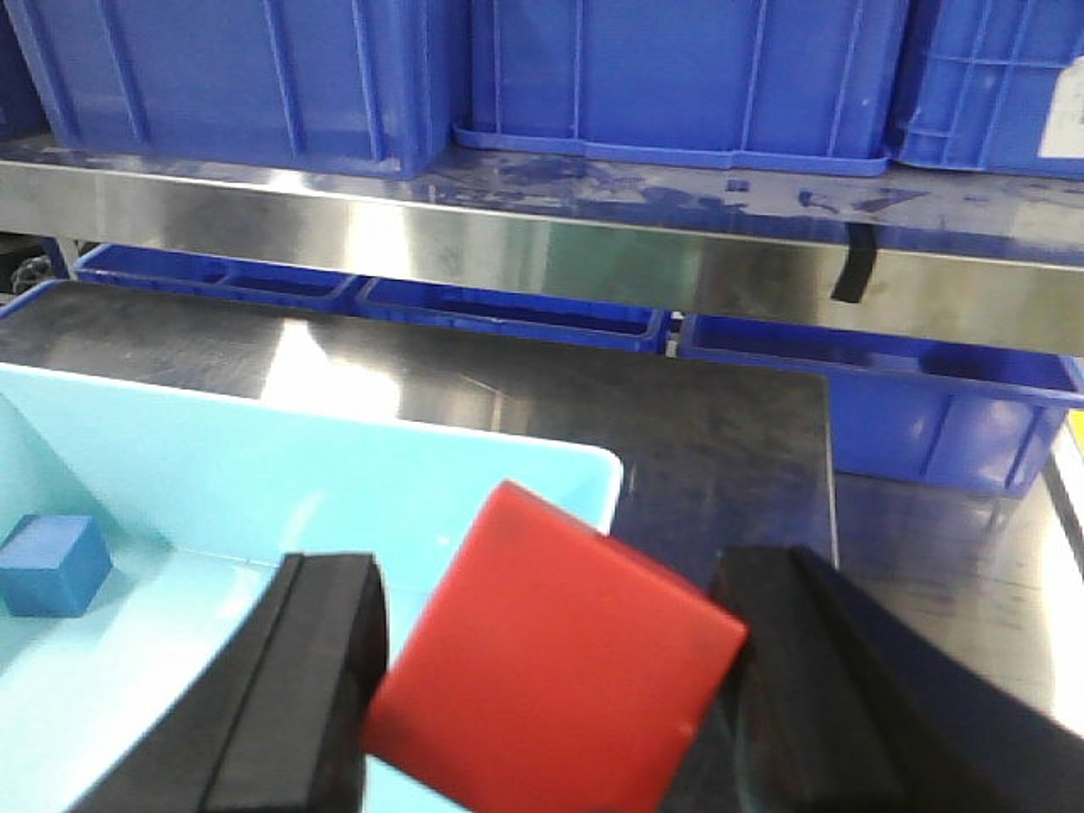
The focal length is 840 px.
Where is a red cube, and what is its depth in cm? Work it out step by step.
Location: (554, 678)
Edge pixels: (428, 609), (682, 753)
Size in pixels = √((682 − 428)² + (753 − 609)²) = 292 px
Real size ≈ 3.6 cm
Distance from the camera = focal length × real size / size in pixels = 840 × 3.6 / 292 = 10.4 cm
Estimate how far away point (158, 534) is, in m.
0.431
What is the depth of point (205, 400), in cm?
37.8
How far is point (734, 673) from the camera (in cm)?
9.8
